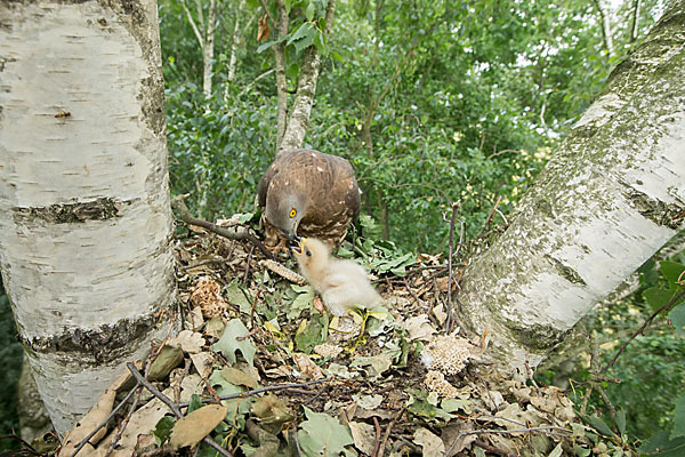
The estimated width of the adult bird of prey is 199 mm.
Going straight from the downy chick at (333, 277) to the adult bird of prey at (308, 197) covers 214 mm.
